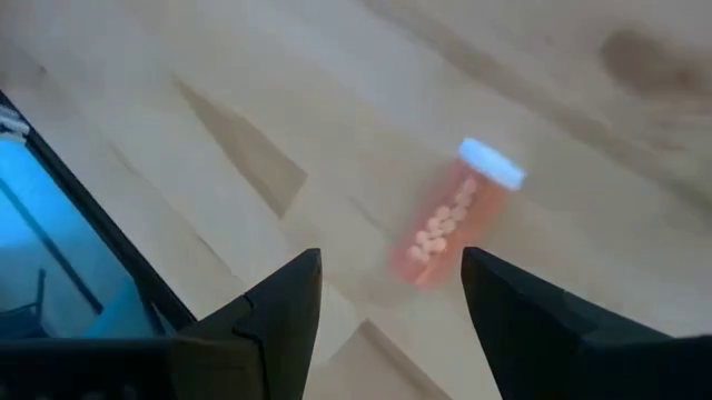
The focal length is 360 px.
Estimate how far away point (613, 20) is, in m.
0.129
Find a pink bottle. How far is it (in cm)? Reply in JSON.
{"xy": [485, 177], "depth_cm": 15.3}
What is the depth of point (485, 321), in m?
0.089
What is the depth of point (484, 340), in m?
0.091
